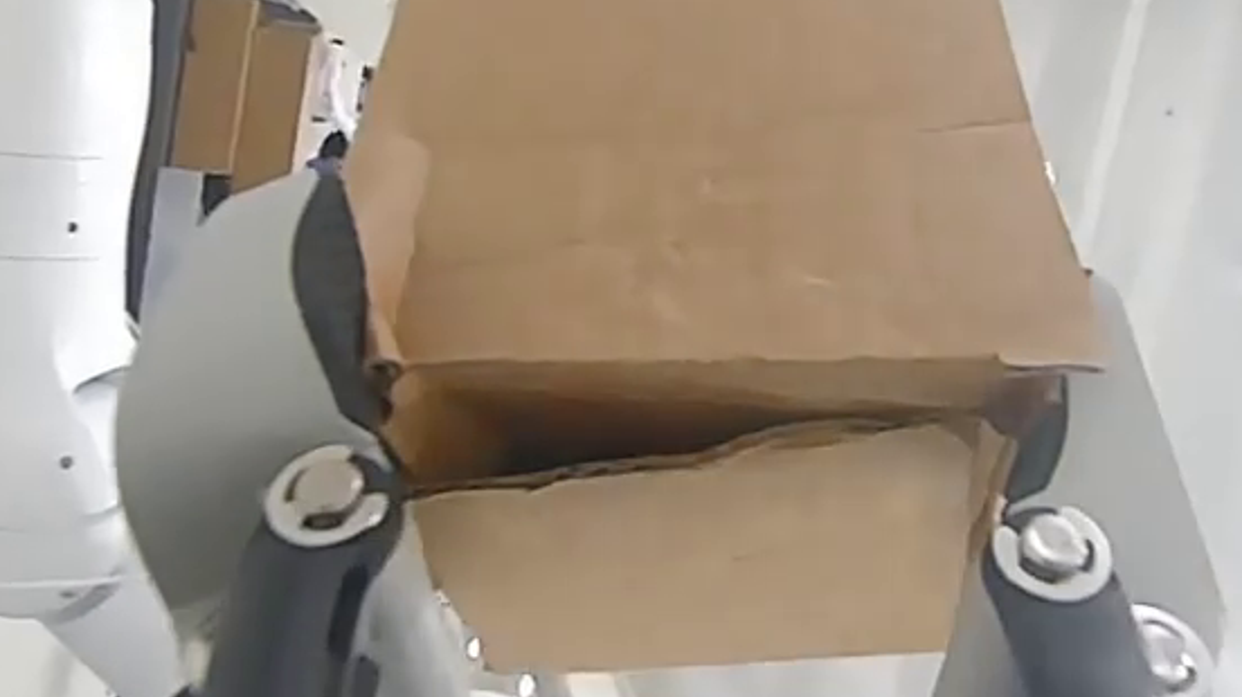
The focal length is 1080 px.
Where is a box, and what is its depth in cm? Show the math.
Pixel: (734, 291)
Endpoints: (373, 314), (1080, 271)
Apparent size = √((1080 − 373)² + (314 − 271)²) = 708 px
Real size ≈ 7.1 cm
Depth = focal length × real size / apparent size = 1080 × 7.1 / 708 = 10.8 cm
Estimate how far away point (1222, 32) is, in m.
6.500
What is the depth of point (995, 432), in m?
0.110
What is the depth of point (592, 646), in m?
0.134
